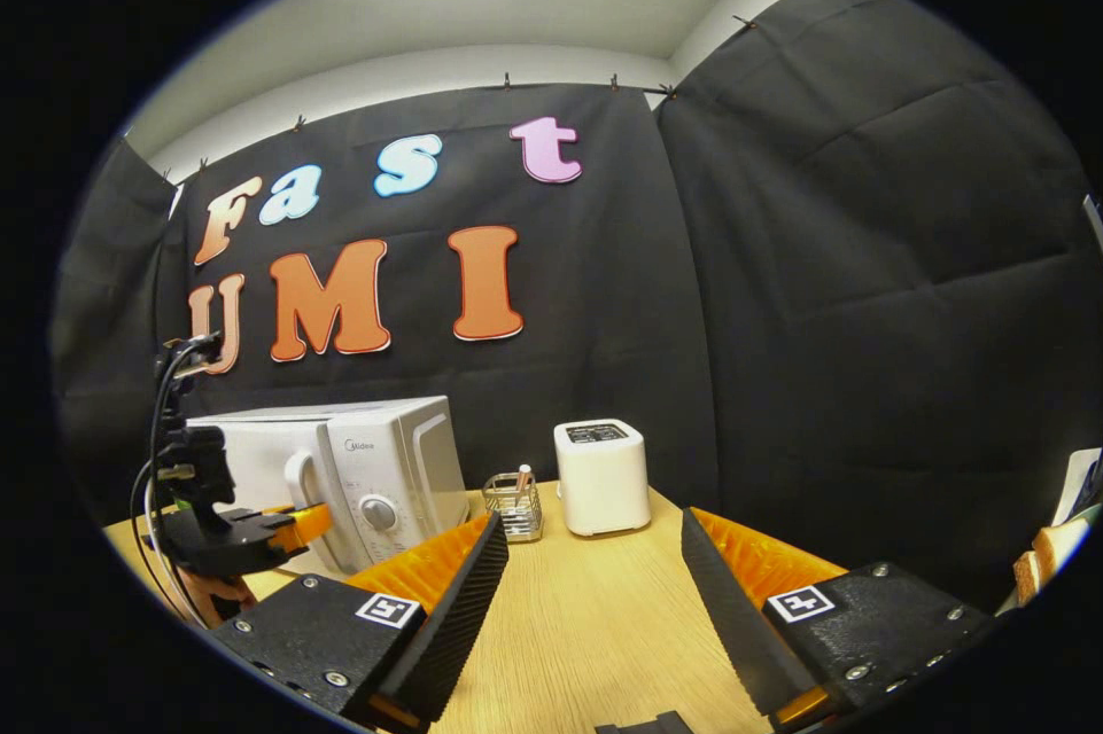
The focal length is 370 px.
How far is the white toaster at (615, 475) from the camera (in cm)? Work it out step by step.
Real size ≈ 12.2 cm
Endpoints: (559, 481), (647, 472)
Size in pixels = √((647 - 559)² + (481 - 472)²) = 88 px
Depth = focal length × real size / size in pixels = 370 × 12.2 / 88 = 51.3 cm
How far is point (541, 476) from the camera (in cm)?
78.4
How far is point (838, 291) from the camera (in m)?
0.558
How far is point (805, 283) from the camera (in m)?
0.626
